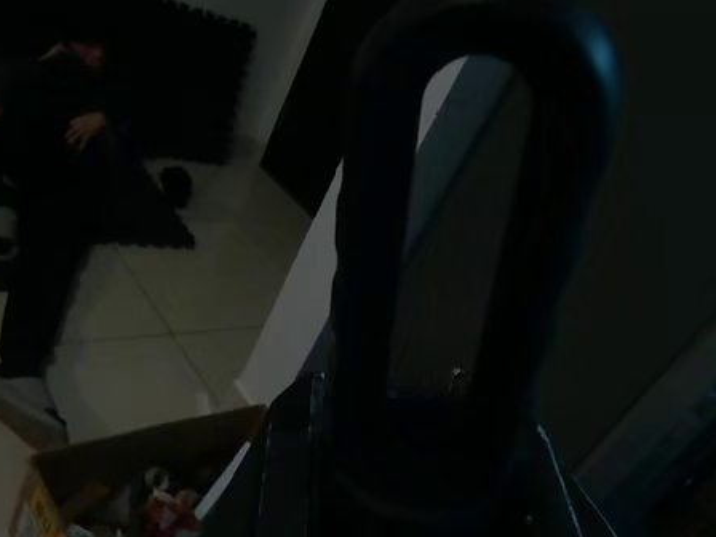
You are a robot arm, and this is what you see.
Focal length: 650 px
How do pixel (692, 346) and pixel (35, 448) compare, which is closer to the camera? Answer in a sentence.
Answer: Pixel (692, 346) is closest.
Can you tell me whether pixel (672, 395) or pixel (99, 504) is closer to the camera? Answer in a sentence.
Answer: Pixel (672, 395) sits closer.
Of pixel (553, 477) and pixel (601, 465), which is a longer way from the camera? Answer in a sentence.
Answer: Pixel (601, 465) is the more distant one.
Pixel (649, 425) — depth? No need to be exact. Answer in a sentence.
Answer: Pixel (649, 425) sits about 899 millimeters away.
